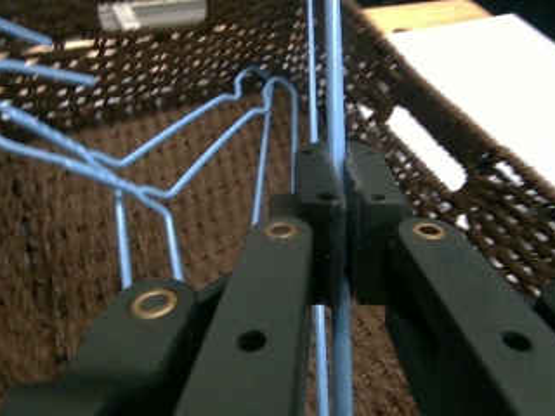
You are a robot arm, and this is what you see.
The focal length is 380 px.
How far does the basket wall at [496, 191] lie from the point of view of this shot?
222 millimetres
What is the direct line distance between pixel [385, 71] and pixel [59, 191]?
247 millimetres
Pixel [470, 274] to the basket wall at [496, 191], how far?
190 millimetres
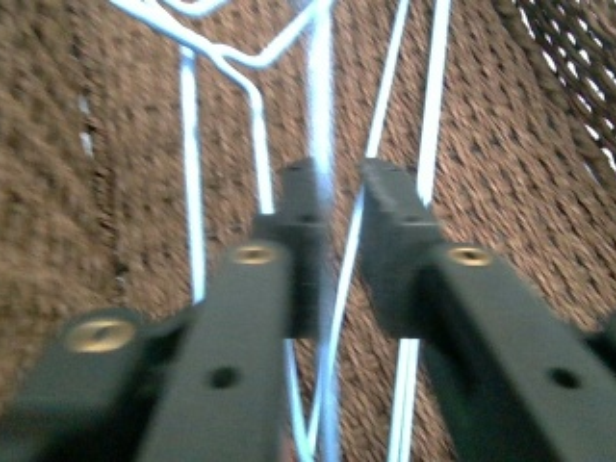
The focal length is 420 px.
How far does pixel [526, 268] lie from the point of view of this shot?
195 millimetres
What is the direct line distance between the brown woven wicker basket at [18, 193] and pixel [49, 289]?
27 millimetres
Pixel [208, 193] to pixel [158, 43], how far?
94 millimetres
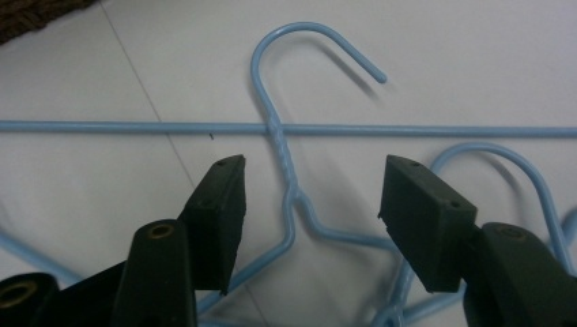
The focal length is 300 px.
How far does the hook at [306, 27] lie from the point of view of this shot?
154 millimetres
What is the direct line distance between pixel [30, 101] and pixel [80, 104]?
26 millimetres
Pixel [230, 115] to the hook at [306, 27], how far?
61 millimetres
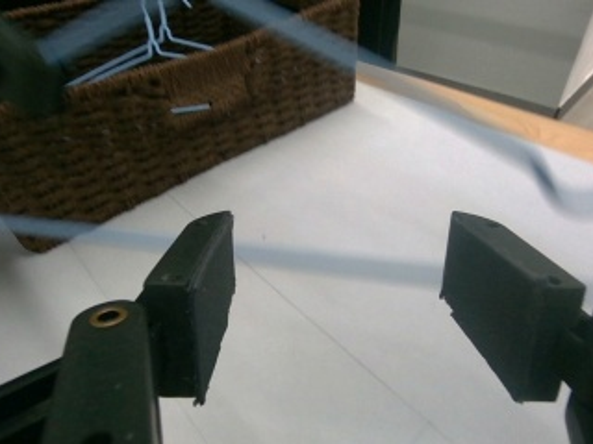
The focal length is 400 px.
How far does pixel [475, 308] lie from the point of view of this shot?
88 millimetres
What is the direct line distance between pixel [15, 161] and pixel [393, 283]?
278 millimetres
Pixel [475, 308] to pixel [245, 19], how far?
579 millimetres
